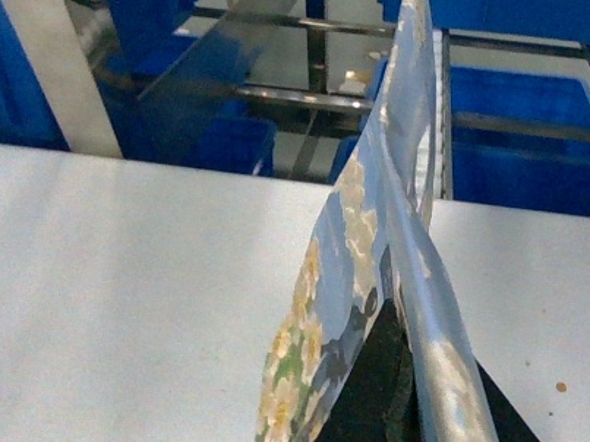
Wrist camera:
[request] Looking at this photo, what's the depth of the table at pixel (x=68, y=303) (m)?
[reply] It's roughly 0.331 m from the lens.
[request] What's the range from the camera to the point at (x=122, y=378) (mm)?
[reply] Around 302 mm.
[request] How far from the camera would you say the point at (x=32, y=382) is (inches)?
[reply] The camera is 12.0 in from the point at (x=32, y=382).
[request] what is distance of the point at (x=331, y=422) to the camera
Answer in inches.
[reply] Maybe 2.8 in.
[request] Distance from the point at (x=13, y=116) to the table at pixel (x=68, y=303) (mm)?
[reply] Around 216 mm, point to point.
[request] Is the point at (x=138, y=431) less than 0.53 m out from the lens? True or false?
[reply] true
